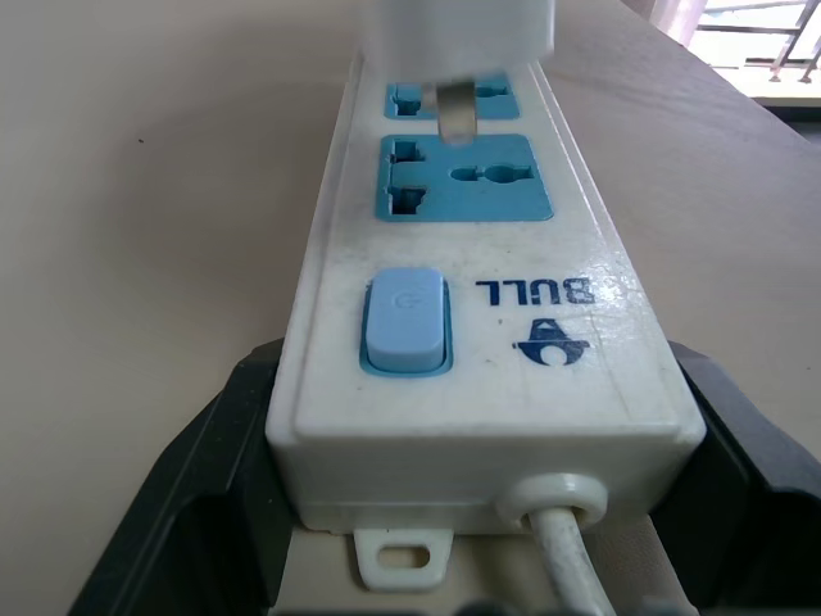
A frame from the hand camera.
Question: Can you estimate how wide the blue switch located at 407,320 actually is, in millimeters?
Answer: 11 millimeters

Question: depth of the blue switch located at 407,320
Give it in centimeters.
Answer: 7.5 centimeters

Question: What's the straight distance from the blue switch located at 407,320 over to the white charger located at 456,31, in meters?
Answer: 0.039 meters

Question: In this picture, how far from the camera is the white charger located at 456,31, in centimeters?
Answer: 6.3 centimeters

